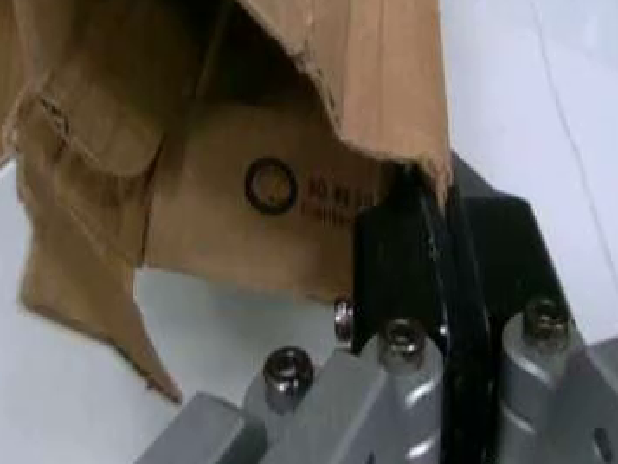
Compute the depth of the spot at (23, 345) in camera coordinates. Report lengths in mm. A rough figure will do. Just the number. 137
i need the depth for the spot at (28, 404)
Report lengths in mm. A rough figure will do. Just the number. 130
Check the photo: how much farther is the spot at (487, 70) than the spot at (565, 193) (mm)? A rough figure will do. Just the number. 26
